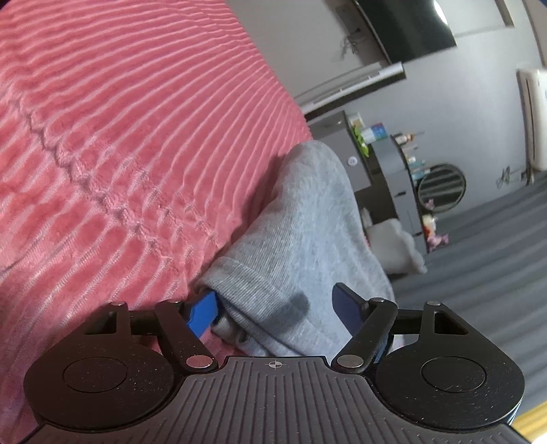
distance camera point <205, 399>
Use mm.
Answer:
48
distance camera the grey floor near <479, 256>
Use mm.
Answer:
1462
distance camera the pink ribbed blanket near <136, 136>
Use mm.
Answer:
121
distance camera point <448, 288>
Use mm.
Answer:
1464
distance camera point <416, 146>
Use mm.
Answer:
1585
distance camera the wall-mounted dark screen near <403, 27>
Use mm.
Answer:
1097
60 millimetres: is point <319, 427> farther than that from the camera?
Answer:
no
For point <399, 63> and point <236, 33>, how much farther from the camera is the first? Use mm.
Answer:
827
